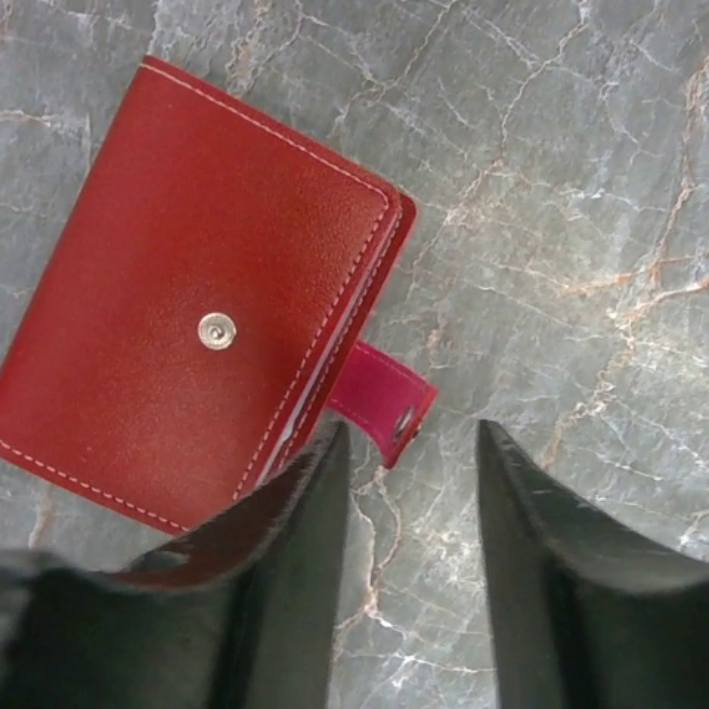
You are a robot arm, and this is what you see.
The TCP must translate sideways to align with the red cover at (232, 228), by 43 millimeters to the left.
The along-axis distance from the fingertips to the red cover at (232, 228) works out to 41 millimeters.
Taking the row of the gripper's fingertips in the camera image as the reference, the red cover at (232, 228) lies above it.
